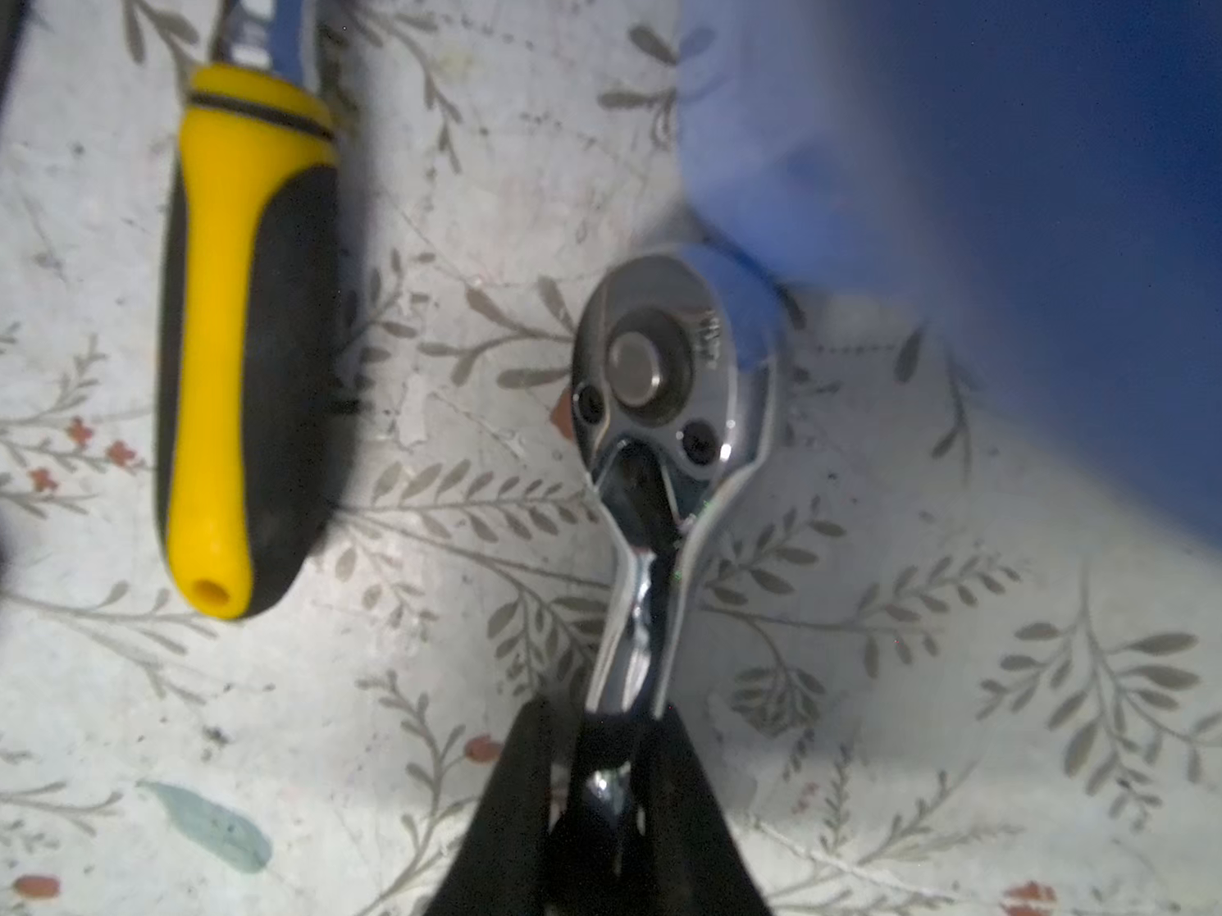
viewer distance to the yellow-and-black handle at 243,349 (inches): 2.7
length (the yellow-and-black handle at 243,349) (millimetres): 65
